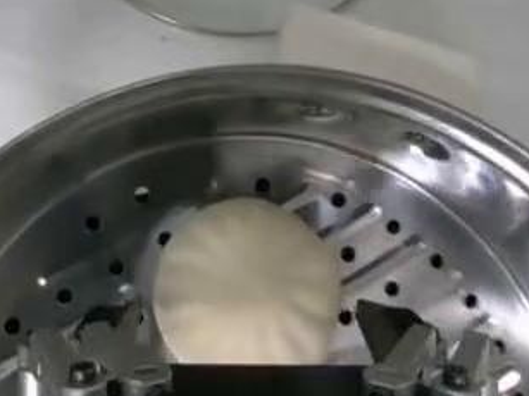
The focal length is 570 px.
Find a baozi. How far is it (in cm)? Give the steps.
Position in the image: (243, 281)
Edge pixels: (154, 281), (340, 281)
Apparent size = 340 - 154 = 186 px
Actual size ≈ 7.3 cm
Distance = focal length * actual size / apparent size = 570 * 7.3 / 186 = 22.4 cm
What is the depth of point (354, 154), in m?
0.251
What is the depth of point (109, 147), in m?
0.216
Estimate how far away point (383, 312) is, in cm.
21.1
